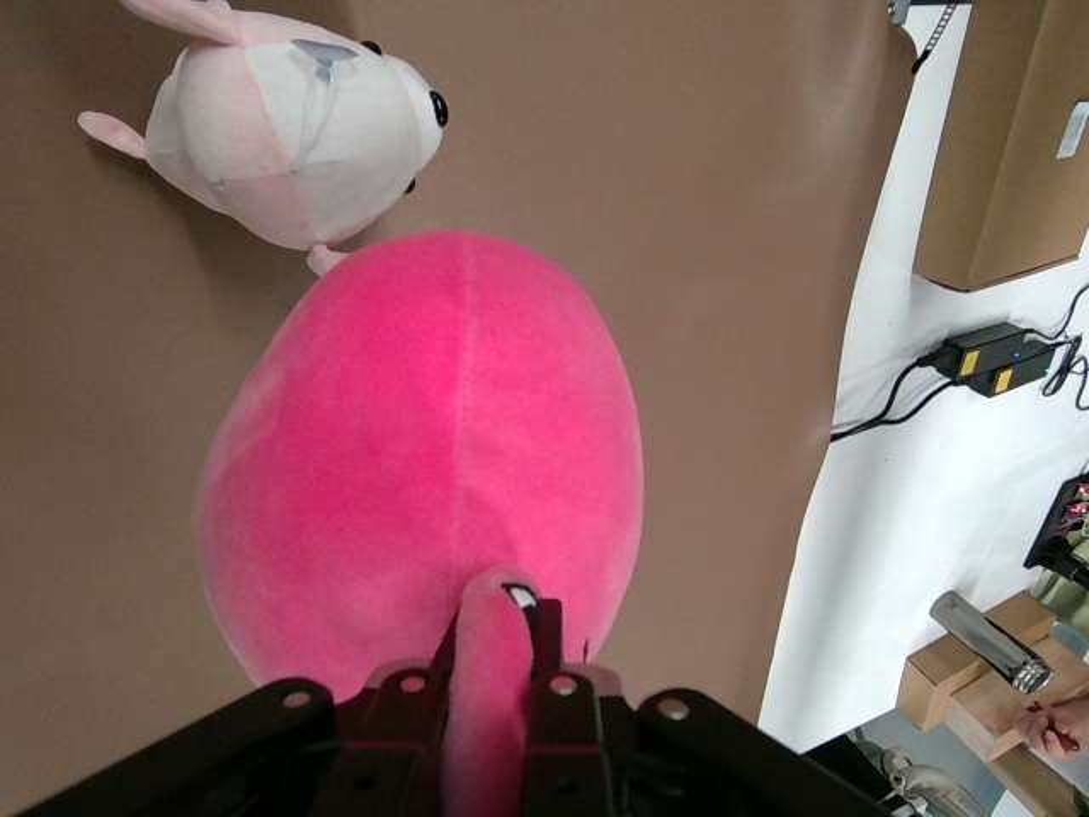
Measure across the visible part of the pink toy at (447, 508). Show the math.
Real span: about 12.7 cm
Opposite edges: (240, 393), (618, 603)
Apparent span = sqrt((618 - 240)^2 + (603 - 393)^2) = 432 px
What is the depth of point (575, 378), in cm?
19.4
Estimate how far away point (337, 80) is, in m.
0.27
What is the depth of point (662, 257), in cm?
55.7
